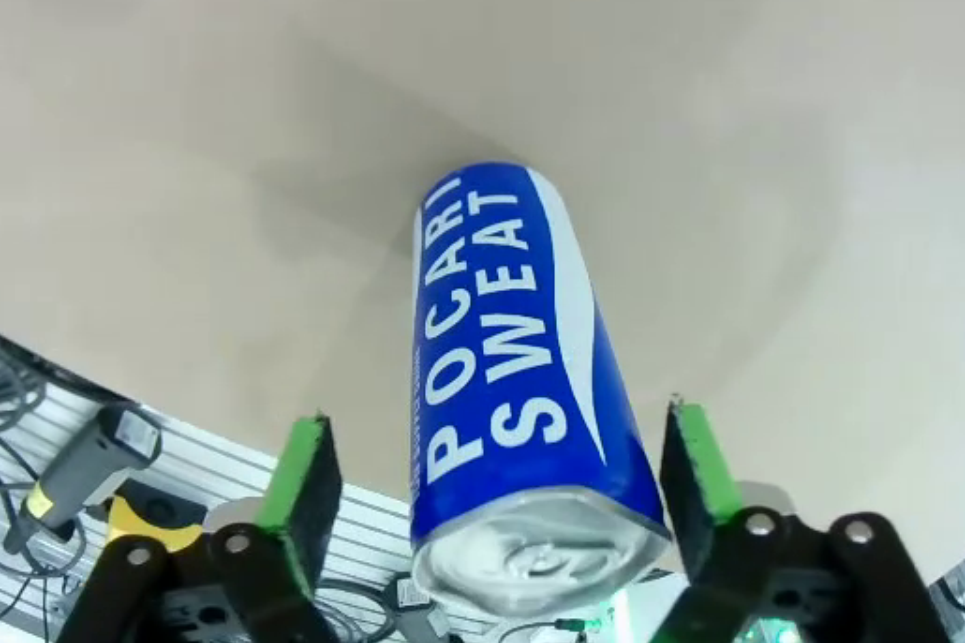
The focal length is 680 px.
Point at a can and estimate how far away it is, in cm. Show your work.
Position in the image: (508, 362)
Endpoints: (413, 390), (624, 390)
Size in the image = 624 - 413 = 211 px
True size ~ 4.2 cm
Depth = focal length * true size / size in the image = 680 * 4.2 / 211 = 13.5 cm
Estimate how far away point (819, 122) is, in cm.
21.2
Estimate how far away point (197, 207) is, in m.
0.208
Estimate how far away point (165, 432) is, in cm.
44.6
